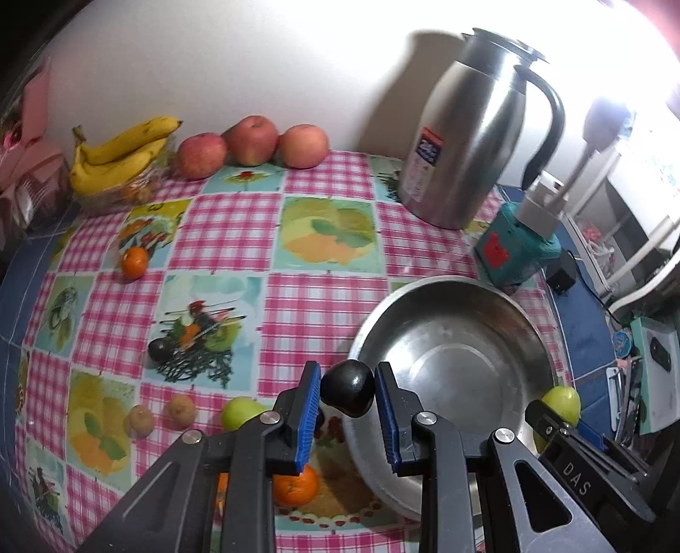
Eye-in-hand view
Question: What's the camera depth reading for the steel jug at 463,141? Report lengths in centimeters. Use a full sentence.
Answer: Along the camera's viewing axis, the steel jug at 463,141 is 22.4 centimetres out.

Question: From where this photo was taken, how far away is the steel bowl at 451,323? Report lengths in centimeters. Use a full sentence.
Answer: In this image, the depth of the steel bowl at 451,323 is roughly 25.6 centimetres.

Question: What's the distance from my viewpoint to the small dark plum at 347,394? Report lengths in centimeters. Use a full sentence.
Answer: The scene depth at the small dark plum at 347,394 is 10.8 centimetres.

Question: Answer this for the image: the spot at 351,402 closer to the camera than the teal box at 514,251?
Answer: yes

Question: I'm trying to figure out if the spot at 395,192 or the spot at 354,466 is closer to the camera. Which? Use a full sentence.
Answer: The nearer to the camera, of the spot at 395,192 and the spot at 354,466, is the spot at 354,466.

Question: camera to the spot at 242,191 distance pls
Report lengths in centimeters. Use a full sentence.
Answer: The photo places the spot at 242,191 at a depth of 31.1 centimetres.

